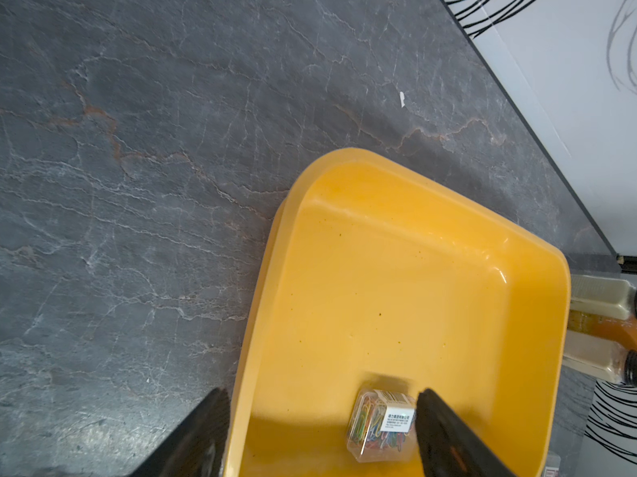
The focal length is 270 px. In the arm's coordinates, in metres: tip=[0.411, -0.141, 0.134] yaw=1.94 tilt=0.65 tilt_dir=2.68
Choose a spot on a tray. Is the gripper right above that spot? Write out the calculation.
Tray: pixel (410, 294)
Going straight down, the gripper lands at: (242, 309)
Gap right in the image ≈ 0.168 m
Gap up in the image ≈ -0.006 m (measured in the arm's xy plane; from this camera angle, the point appears above the landing spot)
Image right, in the arm's axes = (cos(yaw), sin(yaw)) = (cos(1.94), sin(1.94)) = (-0.361, 0.933)
Image up, in the arm's axes = (-sin(yaw), cos(yaw)) = (-0.933, -0.361)
Move = gap right · image right + gap up · image up = 0.168 · (-0.361, 0.933) + (-0.006) · (-0.933, -0.361) = (-0.055, 0.159) m
New position = tip + move = (0.411, -0.141) + (-0.055, 0.159) = (0.356, 0.018) m
Length of the move = √((-0.055)² + 0.159²) = 0.168 m
Lined up (within 0.02 m)? 0.168 ≥ 0.02, so no
